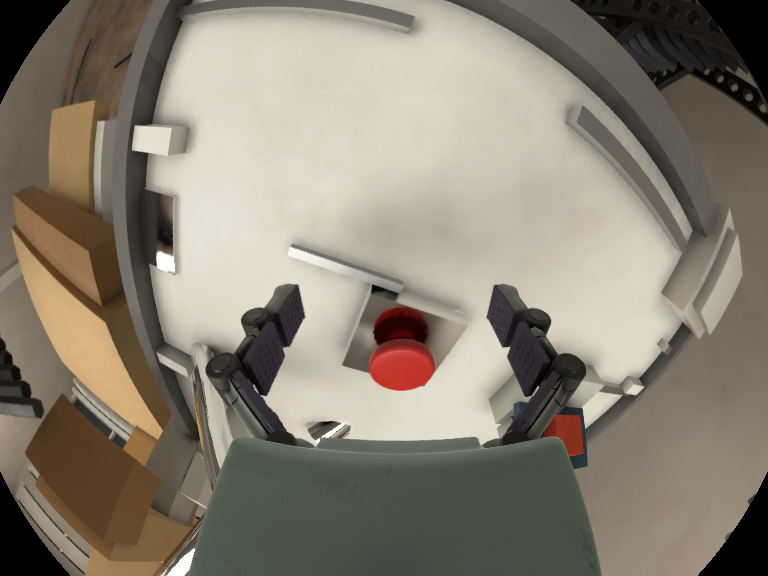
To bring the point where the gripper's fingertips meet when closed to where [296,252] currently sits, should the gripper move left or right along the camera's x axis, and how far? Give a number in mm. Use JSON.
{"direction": "left", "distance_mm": 79}

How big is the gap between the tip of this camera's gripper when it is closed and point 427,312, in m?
0.076

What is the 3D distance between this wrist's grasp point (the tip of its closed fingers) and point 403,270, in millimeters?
79

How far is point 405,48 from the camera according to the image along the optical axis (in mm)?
126

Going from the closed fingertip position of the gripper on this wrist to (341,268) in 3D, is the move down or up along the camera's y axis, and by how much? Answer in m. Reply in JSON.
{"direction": "up", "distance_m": 0.023}

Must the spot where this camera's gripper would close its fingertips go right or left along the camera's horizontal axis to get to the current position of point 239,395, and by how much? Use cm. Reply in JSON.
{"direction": "left", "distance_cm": 5.5}

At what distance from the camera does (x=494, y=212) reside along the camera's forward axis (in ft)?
0.611

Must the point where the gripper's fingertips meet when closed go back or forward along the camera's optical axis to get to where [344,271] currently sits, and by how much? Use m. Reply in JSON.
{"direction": "forward", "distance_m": 0.069}

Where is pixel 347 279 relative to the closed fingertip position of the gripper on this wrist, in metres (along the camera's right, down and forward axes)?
(-0.038, -0.014, 0.081)

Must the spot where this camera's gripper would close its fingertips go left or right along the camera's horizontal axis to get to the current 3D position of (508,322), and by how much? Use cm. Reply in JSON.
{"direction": "right", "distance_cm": 5.3}

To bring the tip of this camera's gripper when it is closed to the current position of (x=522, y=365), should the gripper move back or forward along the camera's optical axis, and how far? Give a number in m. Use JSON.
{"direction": "back", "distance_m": 0.043}

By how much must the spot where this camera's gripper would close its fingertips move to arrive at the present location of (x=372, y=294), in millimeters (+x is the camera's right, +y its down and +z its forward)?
(-16, -2, 62)

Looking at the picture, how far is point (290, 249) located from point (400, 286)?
9.6cm

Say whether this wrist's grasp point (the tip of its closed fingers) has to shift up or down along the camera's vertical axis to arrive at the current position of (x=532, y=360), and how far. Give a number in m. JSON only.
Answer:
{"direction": "down", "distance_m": 0.022}

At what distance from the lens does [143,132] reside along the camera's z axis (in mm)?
125

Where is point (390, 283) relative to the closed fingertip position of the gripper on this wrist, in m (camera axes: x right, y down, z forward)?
(-0.001, -0.011, 0.073)

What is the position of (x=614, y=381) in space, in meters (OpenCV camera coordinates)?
(0.413, 0.167, 0.306)

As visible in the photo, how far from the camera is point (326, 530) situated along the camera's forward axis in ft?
0.096
